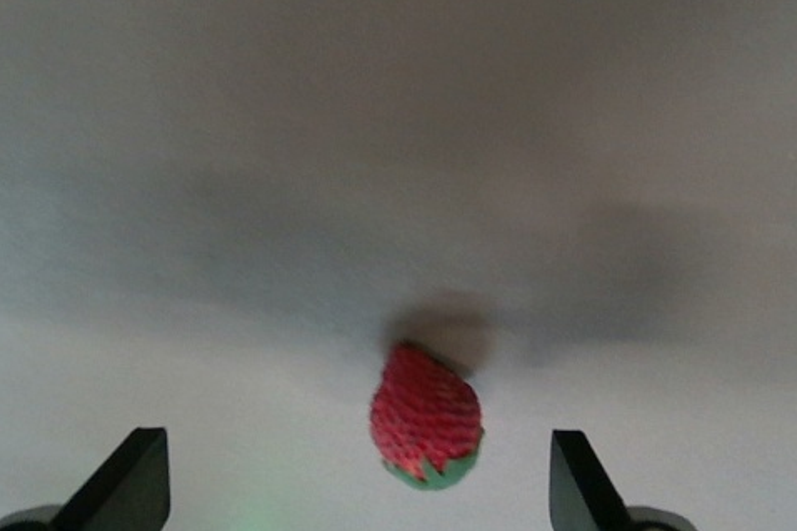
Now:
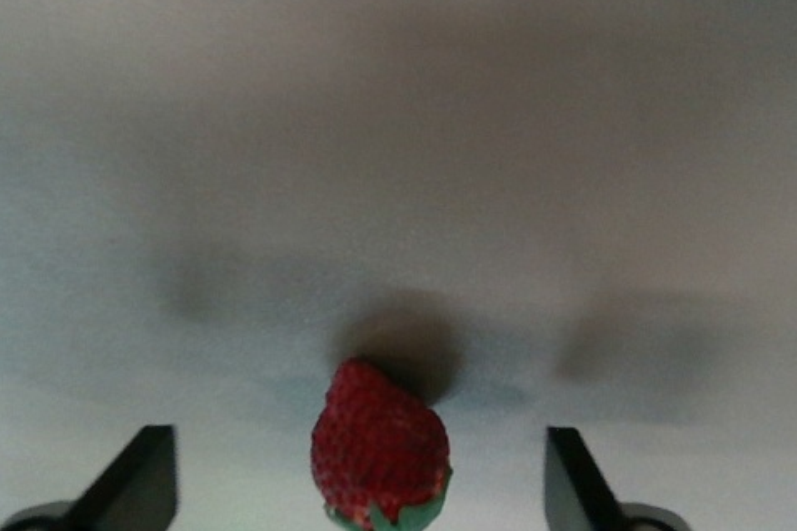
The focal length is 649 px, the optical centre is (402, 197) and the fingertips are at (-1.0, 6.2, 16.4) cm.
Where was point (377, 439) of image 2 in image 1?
[425, 408]
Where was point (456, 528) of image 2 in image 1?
[487, 474]
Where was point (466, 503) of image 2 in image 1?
[495, 454]
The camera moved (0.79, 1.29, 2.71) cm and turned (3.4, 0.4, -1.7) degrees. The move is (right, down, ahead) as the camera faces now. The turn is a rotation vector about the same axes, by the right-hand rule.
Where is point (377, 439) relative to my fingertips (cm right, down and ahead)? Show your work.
Match in image 1: (425, 408)
Lens distortion: small
With the camera's turn undone = (425, 408) rotated by (-3.4, -0.4, 1.7) degrees = (414, 452)
Disparity in x = 414 - 377 = 37 px
Pixels from centre = 414 - 402 = 12 px
Depth = (focal length · move right - pixels from centre · move ahead) / disparity = (649 · 0.79 - 12 · 2.71) / 37 = (512.71 - 32.52) / 37 = 480.19 / 37 = 13.0 cm
Right of the camera = (x - centre x) · depth / focal length = (377 - 402) · 13.0 / 649 = -0.5 cm
Down from the camera = (y - centre y) · depth / focal length = (439 - 197) · 13.0 / 649 = 4.8 cm
Offset = (right, down, depth) - fingertips = (-0.5, 4.8, 13.0) - (-1.0, 6.2, 16.4) = (0.5, -1.4, -3.4) cm
Would closing now pinch that exact spot? maybe
